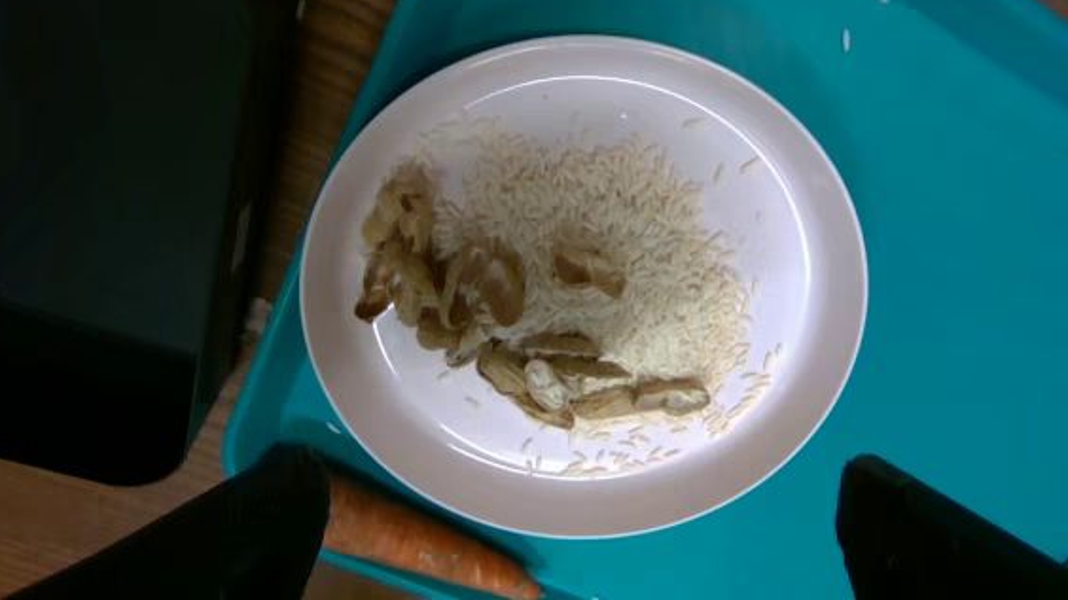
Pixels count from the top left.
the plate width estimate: 182 millimeters
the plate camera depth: 188 millimeters
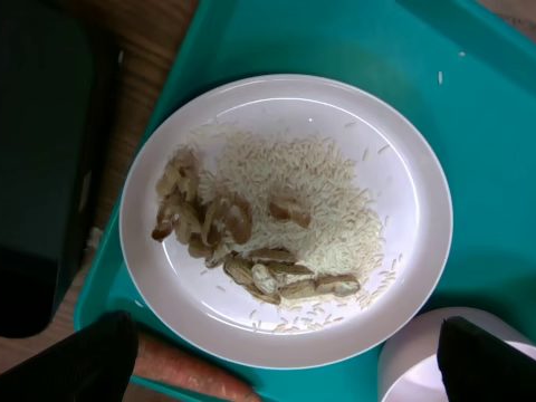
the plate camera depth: 190 millimeters
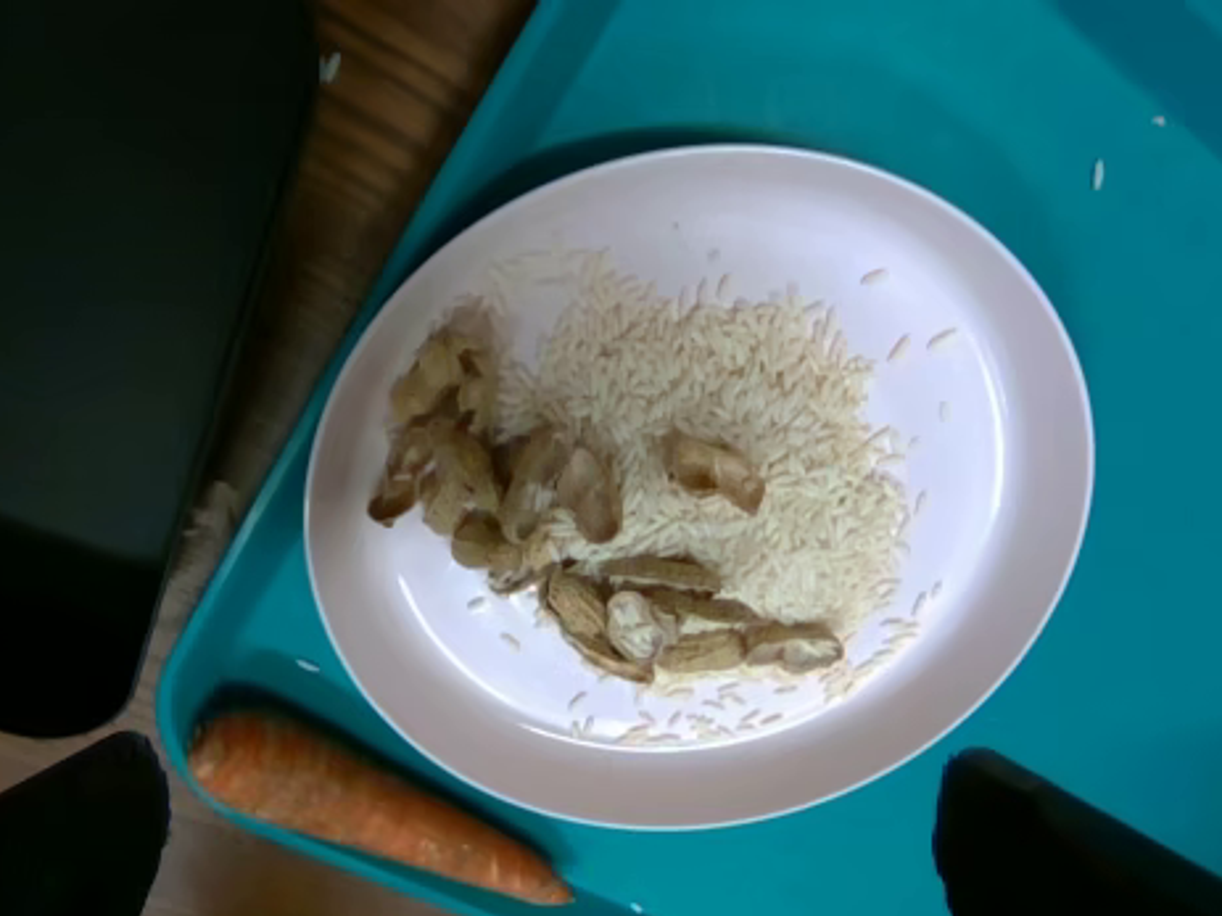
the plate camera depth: 184 millimeters
